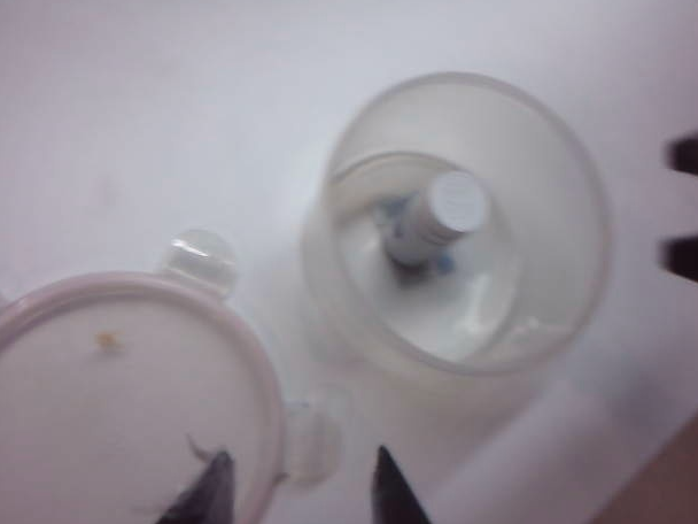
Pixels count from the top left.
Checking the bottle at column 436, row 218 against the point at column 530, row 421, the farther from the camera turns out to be the point at column 530, row 421.
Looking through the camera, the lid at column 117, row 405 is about 25.2 cm away.
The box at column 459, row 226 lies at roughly 25.4 cm from the camera.
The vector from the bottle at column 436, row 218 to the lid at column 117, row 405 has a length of 17.8 cm.
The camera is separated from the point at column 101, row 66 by 29.0 cm.
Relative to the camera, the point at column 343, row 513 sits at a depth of 27.3 cm.
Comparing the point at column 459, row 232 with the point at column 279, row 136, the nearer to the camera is the point at column 459, row 232.
